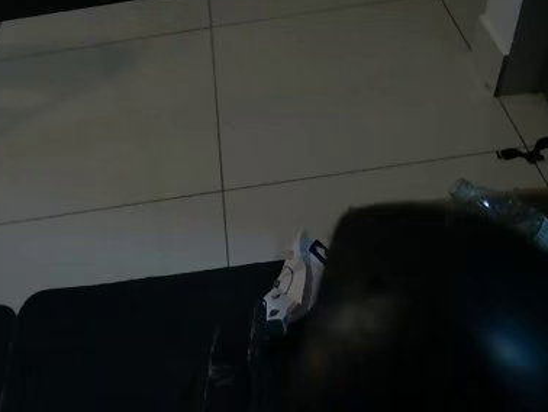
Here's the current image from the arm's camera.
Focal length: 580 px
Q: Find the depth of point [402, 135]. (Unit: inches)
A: 38.2 inches
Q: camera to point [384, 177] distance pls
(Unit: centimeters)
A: 90.9 centimeters
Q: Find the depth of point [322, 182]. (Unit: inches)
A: 36.1 inches
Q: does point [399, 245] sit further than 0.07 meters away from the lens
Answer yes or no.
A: yes
